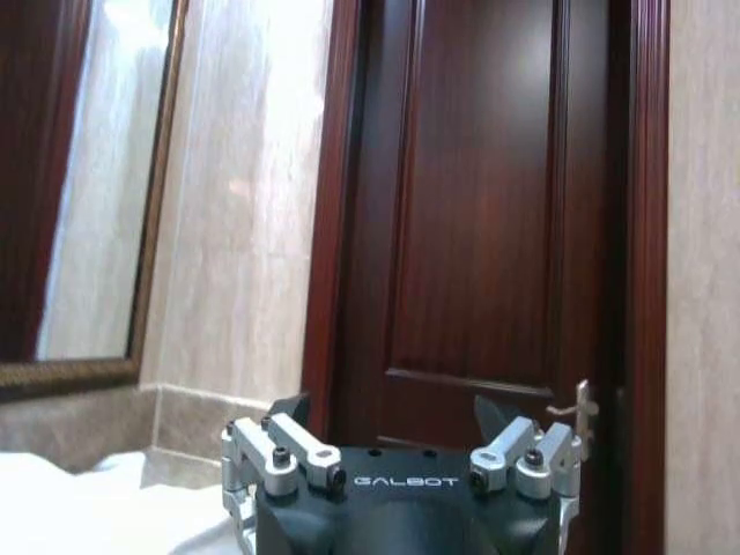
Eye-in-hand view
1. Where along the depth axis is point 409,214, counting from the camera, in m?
1.040
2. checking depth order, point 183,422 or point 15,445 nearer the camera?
point 15,445
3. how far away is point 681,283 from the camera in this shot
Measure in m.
0.828
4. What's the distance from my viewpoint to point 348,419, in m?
1.007
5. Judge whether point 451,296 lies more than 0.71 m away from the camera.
yes
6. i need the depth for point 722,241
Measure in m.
0.822
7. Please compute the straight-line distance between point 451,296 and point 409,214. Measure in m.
0.204
